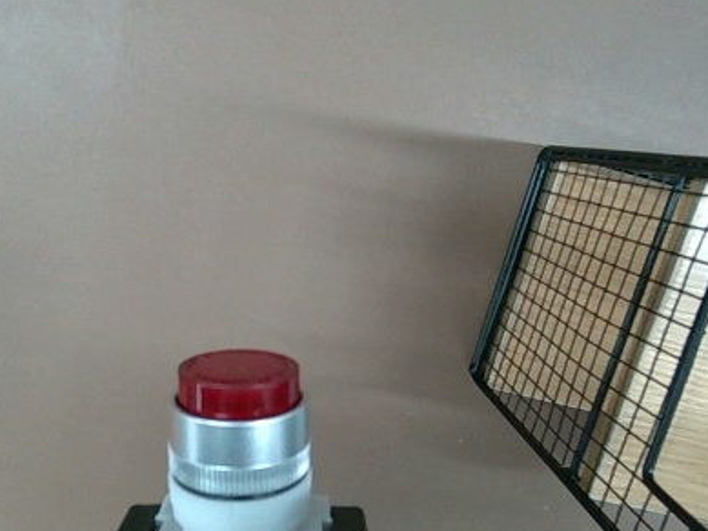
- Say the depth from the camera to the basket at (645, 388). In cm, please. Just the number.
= 30.4
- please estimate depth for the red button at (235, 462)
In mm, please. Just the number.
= 122
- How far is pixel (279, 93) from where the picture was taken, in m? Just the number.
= 0.434
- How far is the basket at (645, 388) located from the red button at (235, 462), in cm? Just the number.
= 23.1
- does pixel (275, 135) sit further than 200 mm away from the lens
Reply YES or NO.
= YES
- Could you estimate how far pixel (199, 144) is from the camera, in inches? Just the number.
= 17.1
